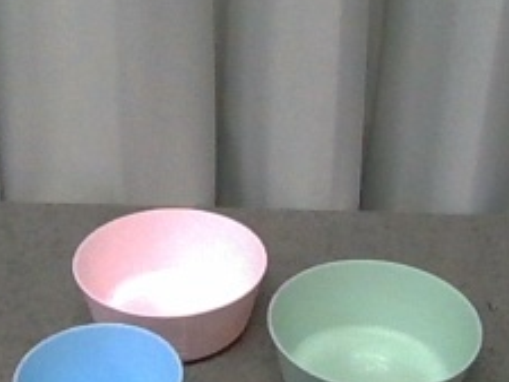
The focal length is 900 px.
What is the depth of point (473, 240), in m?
0.675
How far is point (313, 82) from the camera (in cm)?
65.9
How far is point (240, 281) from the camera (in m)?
0.582
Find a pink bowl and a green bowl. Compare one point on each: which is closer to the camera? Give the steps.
Pink bowl: pixel (175, 274), depth ≈ 60.9 cm
Green bowl: pixel (376, 337), depth ≈ 55.2 cm
Compare the depths: 55.2 < 60.9
Answer: green bowl
